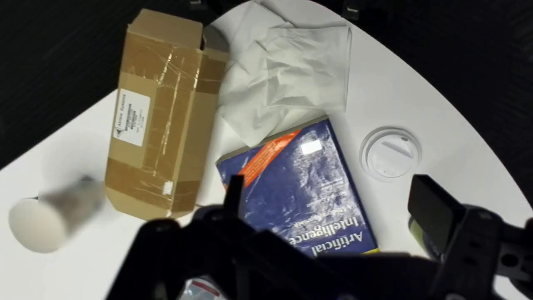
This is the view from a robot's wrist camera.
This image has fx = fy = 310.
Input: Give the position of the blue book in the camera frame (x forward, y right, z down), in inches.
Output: 18.4, 1.9, 3.2
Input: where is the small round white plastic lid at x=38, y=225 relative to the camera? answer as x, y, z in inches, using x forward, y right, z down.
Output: 17.3, -13.0, 4.2
